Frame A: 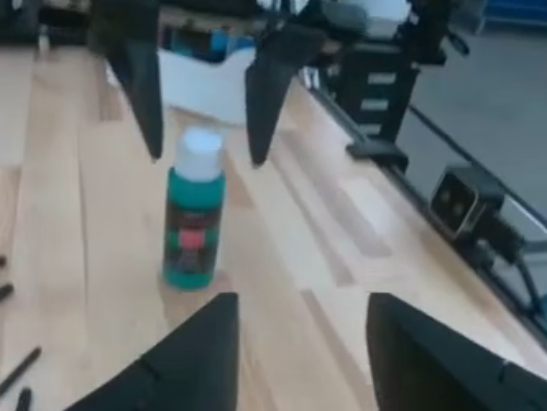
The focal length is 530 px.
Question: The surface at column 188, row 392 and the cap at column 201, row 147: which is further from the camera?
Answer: The cap at column 201, row 147

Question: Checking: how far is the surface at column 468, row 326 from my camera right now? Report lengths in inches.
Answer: 13.8 in

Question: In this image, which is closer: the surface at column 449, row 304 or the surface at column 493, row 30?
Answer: The surface at column 449, row 304

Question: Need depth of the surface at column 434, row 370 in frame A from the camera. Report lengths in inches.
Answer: 3.0 in

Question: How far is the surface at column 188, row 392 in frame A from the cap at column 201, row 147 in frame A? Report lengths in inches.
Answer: 9.2 in

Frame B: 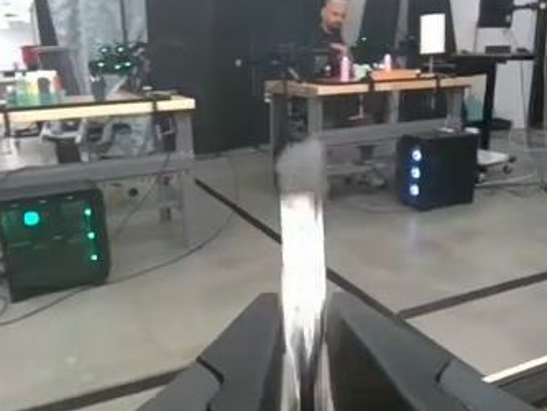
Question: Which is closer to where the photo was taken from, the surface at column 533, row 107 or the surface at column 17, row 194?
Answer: The surface at column 17, row 194

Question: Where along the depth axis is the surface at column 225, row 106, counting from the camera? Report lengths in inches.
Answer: 193.9 in

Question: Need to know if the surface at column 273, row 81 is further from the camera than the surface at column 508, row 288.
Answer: Yep

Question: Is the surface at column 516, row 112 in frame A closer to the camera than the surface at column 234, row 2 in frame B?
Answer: Yep

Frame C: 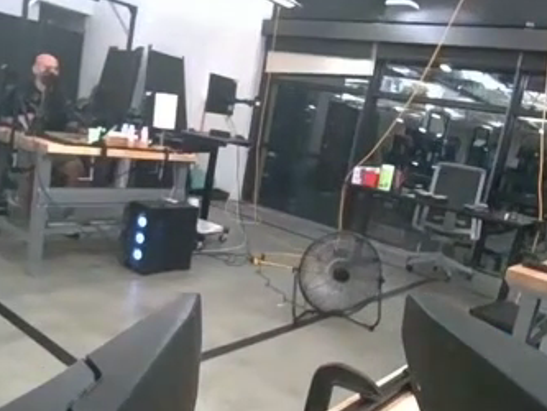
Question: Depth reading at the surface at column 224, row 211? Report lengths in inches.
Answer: 216.7 in

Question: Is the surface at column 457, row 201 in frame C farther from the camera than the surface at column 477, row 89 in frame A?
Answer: Yep

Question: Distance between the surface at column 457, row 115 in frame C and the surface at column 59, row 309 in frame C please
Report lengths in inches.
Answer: 138.1 in

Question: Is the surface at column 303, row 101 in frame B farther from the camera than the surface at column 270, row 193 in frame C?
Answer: Nope

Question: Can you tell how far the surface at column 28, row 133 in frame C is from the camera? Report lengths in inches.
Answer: 131.8 in

